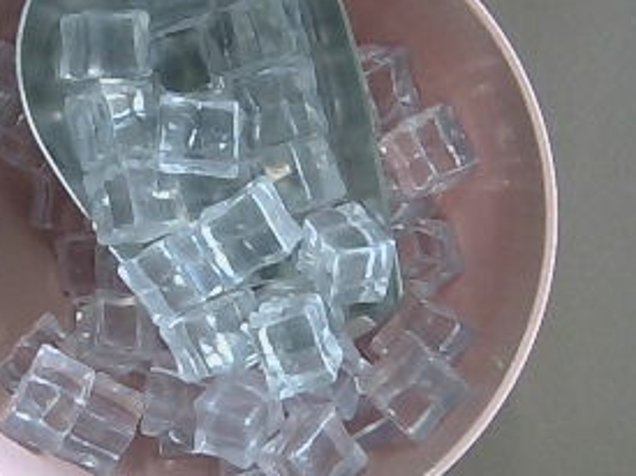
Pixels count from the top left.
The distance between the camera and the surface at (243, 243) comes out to 32 cm.
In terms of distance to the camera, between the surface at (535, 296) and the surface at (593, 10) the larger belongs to the surface at (593, 10).
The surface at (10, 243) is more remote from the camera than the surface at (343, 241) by 5 cm.
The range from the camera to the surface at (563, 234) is 42 cm.
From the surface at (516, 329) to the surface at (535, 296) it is 1 cm.
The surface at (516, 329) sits 32 cm from the camera.
